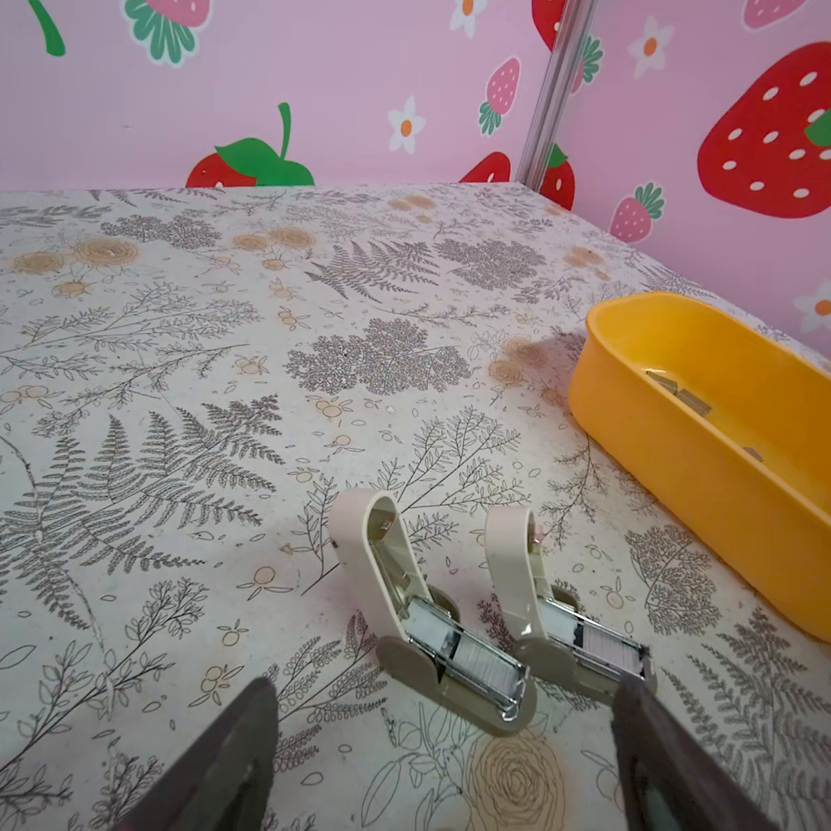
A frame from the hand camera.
gripper pushed 12 cm where it points... still short of the yellow tray at (594,324)? Yep
By how much, and which way, is the yellow tray at (594,324) off to the side of the gripper? Report lengths in cm. Tell me briefly. Estimate: 9.8 cm right.
How far is the yellow tray at (594,324) from the tool's pointing line, up or down, in the wrist camera image? Report lengths in cm. Tell me briefly. You need 1.3 cm up.
